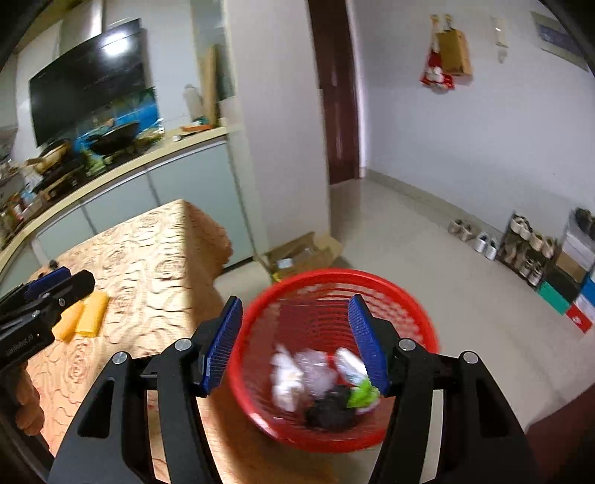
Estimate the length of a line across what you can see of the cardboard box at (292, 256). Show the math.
Physical size: about 34.2 cm
Edges: (265, 264), (340, 244)
Size in pixels = sqrt((340 - 265)^2 + (264 - 244)^2) = 78 px
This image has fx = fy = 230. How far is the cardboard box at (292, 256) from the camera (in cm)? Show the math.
Distance = focal length * physical size / size in pixels = 230 * 34.2 / 78 = 100.8 cm
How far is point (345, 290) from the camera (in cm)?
28.0
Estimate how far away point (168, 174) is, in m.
0.852
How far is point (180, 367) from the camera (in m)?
0.062
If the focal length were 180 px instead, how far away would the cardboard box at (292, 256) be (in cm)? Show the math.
Distance = focal length * physical size / size in pixels = 180 * 34.2 / 78 = 78.9 cm
